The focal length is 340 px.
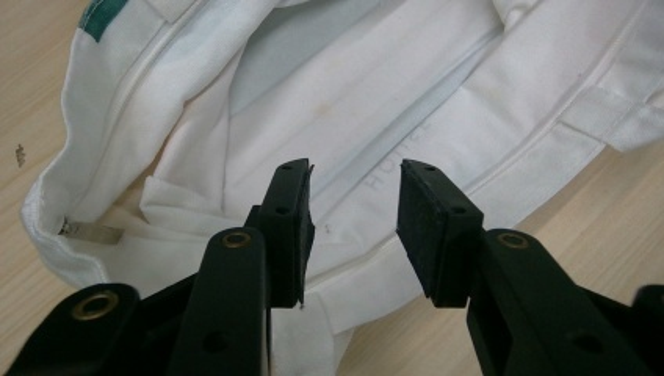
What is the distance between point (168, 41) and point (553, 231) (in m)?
0.235

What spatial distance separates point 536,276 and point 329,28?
211 millimetres

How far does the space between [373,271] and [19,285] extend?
212mm

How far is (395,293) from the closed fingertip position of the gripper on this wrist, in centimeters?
6.0

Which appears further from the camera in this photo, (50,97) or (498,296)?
(50,97)

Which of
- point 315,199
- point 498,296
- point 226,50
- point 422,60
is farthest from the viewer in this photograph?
point 422,60

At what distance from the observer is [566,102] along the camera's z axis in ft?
0.593

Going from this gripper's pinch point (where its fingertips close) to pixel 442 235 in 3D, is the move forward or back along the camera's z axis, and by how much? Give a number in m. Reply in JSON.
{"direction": "back", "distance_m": 0.033}

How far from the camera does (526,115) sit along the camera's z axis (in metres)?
0.188

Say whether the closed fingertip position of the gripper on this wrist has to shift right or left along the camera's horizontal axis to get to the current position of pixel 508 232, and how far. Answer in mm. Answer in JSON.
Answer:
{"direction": "right", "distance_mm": 31}

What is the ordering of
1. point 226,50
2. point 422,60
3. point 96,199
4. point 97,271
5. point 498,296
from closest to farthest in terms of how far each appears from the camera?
1. point 498,296
2. point 97,271
3. point 96,199
4. point 226,50
5. point 422,60

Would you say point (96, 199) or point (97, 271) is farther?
point (96, 199)

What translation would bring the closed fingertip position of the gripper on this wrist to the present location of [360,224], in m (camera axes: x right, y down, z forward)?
(0.005, 0.011, 0.060)

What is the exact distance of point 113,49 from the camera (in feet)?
0.504

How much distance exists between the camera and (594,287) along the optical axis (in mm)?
190

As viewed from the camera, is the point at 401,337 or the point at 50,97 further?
the point at 50,97

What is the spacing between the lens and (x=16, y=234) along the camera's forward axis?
0.210 m

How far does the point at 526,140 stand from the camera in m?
0.185

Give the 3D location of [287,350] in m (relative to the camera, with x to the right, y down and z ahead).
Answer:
(-0.017, 0.063, 0.132)

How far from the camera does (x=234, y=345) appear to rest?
0.163 feet

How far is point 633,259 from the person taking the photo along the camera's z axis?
193 mm

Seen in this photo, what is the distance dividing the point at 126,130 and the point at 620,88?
0.244m

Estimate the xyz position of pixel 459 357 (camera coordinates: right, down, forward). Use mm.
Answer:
(70, 93, 185)

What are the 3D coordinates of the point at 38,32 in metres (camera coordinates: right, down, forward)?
(-0.209, -0.111, 0.241)

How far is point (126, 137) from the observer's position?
6.45 inches

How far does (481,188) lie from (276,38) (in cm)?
16.3

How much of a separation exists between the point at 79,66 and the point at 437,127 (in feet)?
0.566
